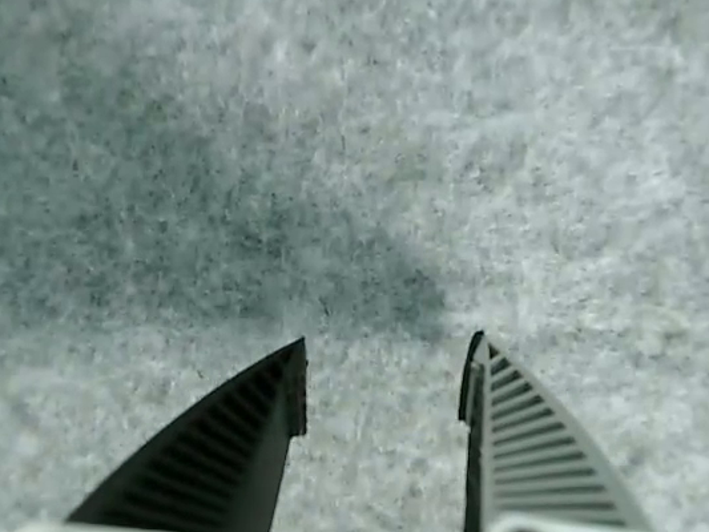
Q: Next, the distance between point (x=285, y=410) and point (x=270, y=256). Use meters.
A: approximately 0.033 m
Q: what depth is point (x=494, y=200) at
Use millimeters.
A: approximately 127 mm
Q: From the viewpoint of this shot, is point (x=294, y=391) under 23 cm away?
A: yes
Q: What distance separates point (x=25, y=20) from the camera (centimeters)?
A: approximately 11.9 cm
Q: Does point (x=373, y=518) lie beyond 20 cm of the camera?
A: no
